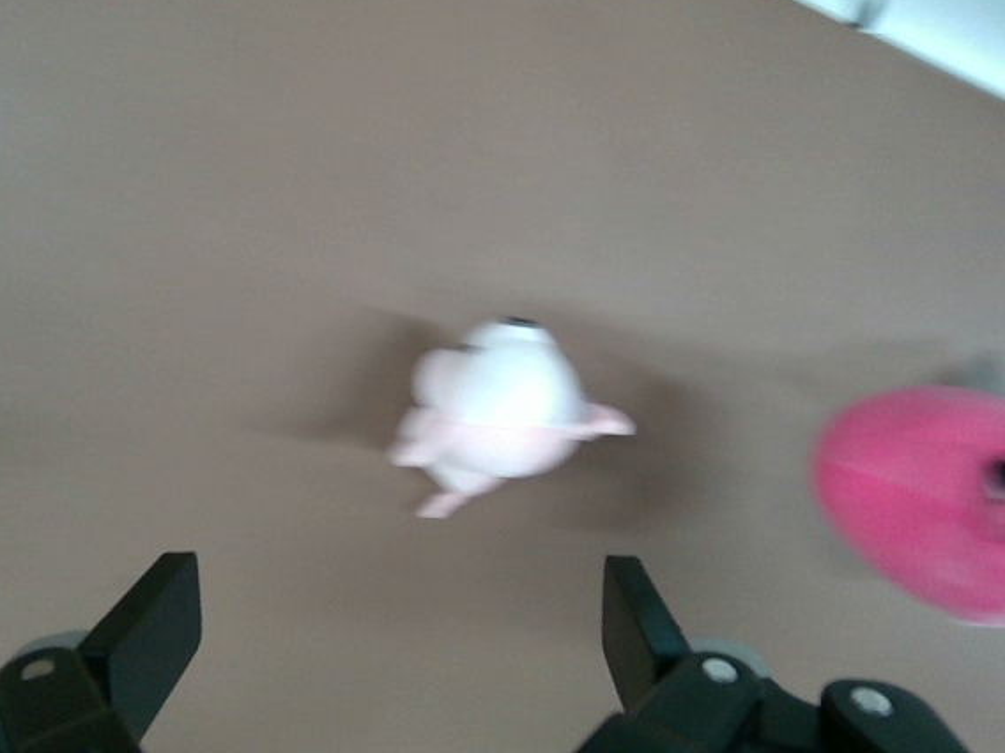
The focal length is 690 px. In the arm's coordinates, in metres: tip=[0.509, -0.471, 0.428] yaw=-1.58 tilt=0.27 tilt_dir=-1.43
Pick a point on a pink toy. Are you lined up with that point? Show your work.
Pink toy: at (943, 540)
Spot straight below the gripper: (301, 388)
Gap right in the image ≈ 0.361 m
Gap up in the image ≈ -0.079 m
Image right, in the arm's axes = (cos(yaw), sin(yaw)) = (cos(-1.58), sin(-1.58)) = (-0.009, -1.000)
Image up, in the arm's axes = (-sin(yaw), cos(yaw)) = (1.000, -0.009)
Move = gap right × image right + gap up × image up = 0.361 × (-0.009, -1.000) + (-0.079) × (1.000, -0.009) = (-0.082, -0.360) m
Target = tip + move = (0.509, -0.471) + (-0.082, -0.360) = (0.427, -0.831) m
Length of the move = √((-0.082)² + (-0.360)²) = 0.369 m
Lined up (within 0.02 m)? 0.369 ≥ 0.02, so no
